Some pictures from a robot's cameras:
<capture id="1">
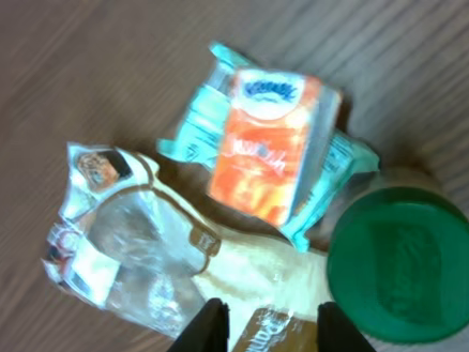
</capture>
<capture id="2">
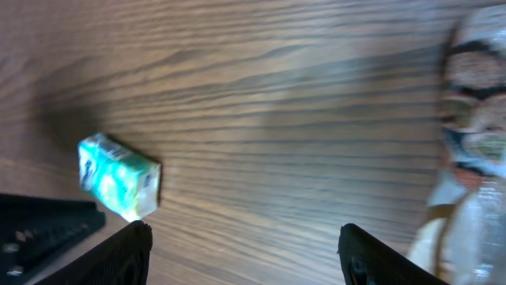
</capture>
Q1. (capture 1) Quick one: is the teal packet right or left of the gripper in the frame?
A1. right

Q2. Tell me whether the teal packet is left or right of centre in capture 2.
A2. left

